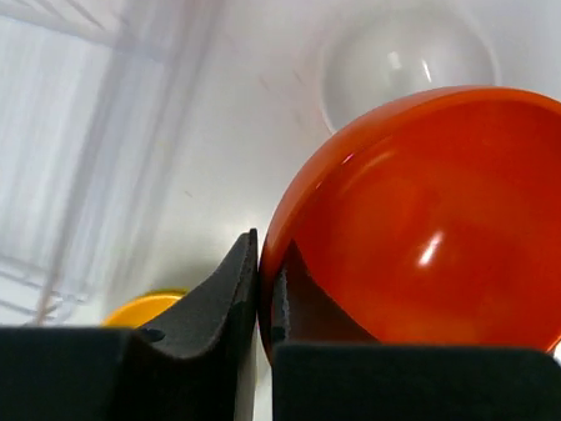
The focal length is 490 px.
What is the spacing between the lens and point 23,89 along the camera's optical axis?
39.7cm

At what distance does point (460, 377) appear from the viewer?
0.032 meters

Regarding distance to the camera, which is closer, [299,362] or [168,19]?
[299,362]

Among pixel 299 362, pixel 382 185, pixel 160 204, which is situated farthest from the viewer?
pixel 160 204

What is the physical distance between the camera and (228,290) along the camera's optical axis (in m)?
0.100

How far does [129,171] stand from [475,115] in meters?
0.303

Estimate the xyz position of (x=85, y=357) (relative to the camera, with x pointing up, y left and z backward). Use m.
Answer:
(-0.010, 0.013, -0.033)

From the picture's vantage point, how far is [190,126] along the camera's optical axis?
1.260ft

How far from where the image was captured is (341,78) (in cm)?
37.1

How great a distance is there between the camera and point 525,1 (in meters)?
0.356

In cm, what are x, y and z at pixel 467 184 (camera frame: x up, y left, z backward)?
(0.9, -6.6, -17.1)

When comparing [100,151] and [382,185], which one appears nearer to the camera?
[382,185]

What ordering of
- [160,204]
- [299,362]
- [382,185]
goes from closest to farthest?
[299,362] → [382,185] → [160,204]

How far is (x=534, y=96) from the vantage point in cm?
12.4

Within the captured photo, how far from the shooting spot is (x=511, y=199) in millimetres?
169

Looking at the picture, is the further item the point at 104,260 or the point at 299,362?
the point at 104,260

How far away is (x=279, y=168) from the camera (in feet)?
1.241

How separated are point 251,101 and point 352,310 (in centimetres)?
23.5

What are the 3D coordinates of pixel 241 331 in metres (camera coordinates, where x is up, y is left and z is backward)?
(-0.020, 0.007, -0.084)

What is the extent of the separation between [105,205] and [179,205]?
0.060m

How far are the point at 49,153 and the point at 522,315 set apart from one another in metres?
0.363

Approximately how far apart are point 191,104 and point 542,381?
37.4 cm
